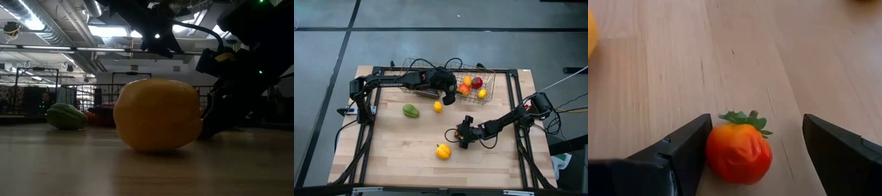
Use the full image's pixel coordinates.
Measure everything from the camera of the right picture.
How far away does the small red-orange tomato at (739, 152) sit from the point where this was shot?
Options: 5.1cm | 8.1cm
8.1cm

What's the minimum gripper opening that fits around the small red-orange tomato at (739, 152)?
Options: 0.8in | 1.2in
1.2in

